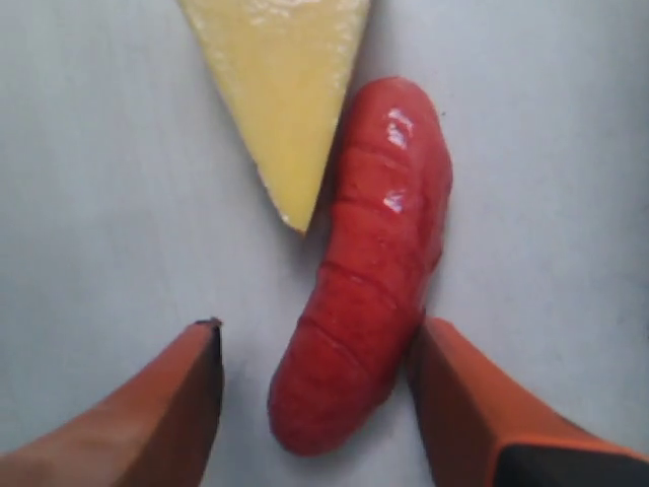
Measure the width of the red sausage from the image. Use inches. 1.0 in
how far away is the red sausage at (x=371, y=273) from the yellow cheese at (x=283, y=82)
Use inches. 1.7 in
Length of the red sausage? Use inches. 3.5 in
